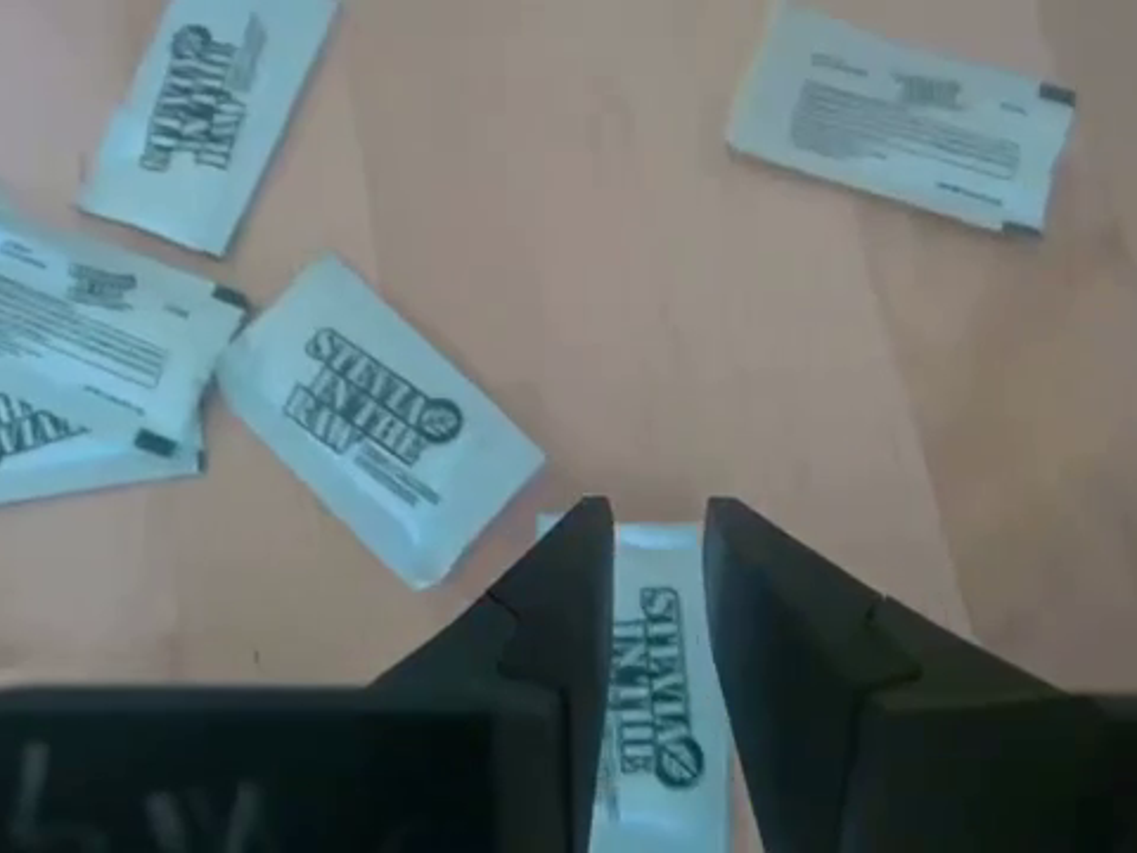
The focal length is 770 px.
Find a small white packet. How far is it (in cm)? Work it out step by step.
Pixel: (901, 122)
Edge pixels: (752, 74), (1053, 166)
Size in pixels = sqrt((1053 - 752)^2 + (166 - 74)^2) = 315 px
Real size ≈ 6.1 cm
Distance = focal length * real size / size in pixels = 770 * 6.1 / 315 = 14.9 cm
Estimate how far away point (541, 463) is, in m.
0.142
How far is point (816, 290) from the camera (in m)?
0.146
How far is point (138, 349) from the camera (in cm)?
14.9
